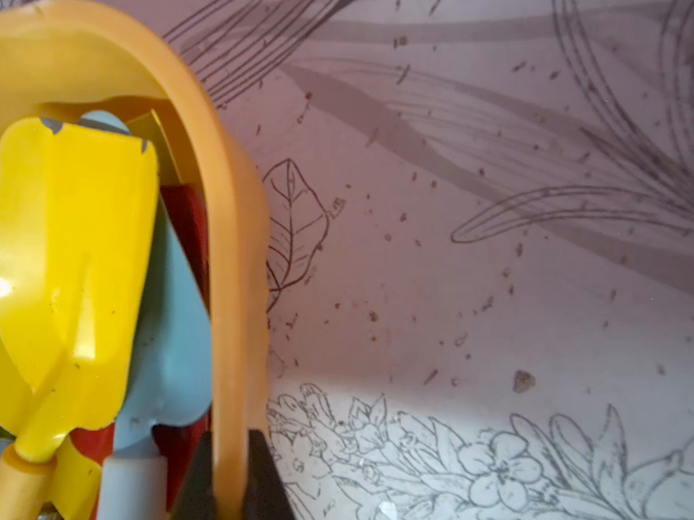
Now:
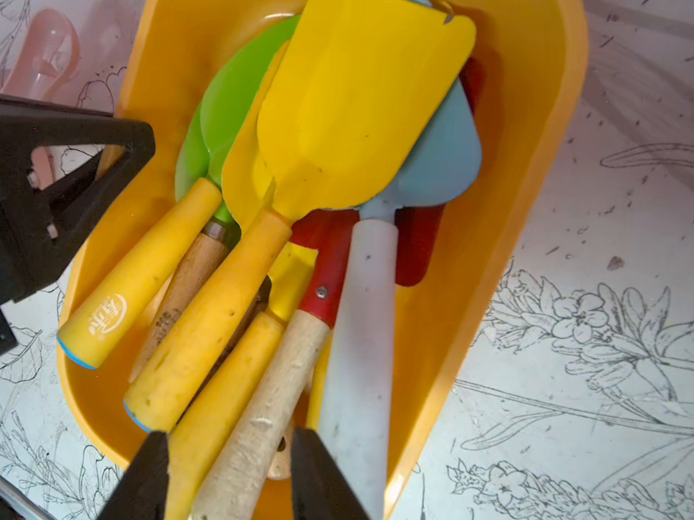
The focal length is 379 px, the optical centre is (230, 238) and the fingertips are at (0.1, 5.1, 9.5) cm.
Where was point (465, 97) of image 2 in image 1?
[180, 245]
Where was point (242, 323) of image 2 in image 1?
out of view
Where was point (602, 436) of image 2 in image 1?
out of view
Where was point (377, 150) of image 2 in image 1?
[123, 332]
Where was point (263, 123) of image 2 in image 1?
[1, 315]
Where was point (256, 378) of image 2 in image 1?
out of view
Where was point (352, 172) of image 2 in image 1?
[109, 365]
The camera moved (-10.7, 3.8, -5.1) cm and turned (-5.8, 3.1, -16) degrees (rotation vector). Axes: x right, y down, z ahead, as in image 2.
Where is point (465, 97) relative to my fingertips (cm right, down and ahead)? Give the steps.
Match in image 1: (180, 245)
Lens distortion: small
Without the rotation = (180, 245) rotated by (5.8, -3.1, 16) degrees = (164, 190)
Parallax in x = 164 - 465 = -301 px
Pixels from centre = 164 - 230 = -66 px
Depth = (focal length × move right - pixels from centre × move ahead) / parallax = (379 × (-10.7) - (-66) × (-5.1)) / (-301) = (-4055.3 - 336.6) / (-301) = -4391.9 / (-301) = 14.6 cm
Right of the camera ≈ 9.1 cm
Down from the camera ≈ -5.1 cm
Offset = (right, down, depth) - fingertips = (9.1, -5.1, 14.6) - (0.1, 5.1, 9.5) = (9.0, -10.2, 5.1) cm
Would closing now pinch that exact spot? no
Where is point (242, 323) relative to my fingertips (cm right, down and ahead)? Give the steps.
Match in image 1: out of view, so can't triangulate
Depth by eye ≈ 16.3 cm
Right of the camera ≈ 0.5 cm
Down from the camera ≈ 3.4 cm
Offset = (right, down, depth) - fingertips = (0.5, 3.4, 16.3) - (0.1, 5.1, 9.5) = (0.4, -1.7, 6.8) cm
Would closing now pinch that exact spot? no
